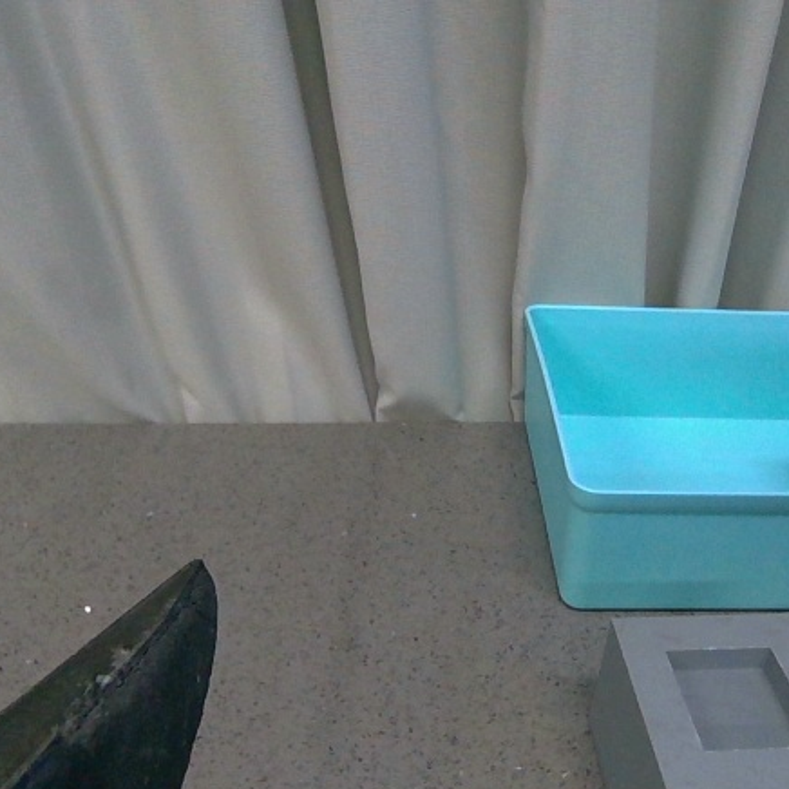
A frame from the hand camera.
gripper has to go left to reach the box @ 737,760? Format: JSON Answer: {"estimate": false}
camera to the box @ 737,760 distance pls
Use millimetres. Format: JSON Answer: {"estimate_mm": 283}
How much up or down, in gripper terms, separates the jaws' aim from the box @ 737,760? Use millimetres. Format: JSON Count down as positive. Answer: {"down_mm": 182}
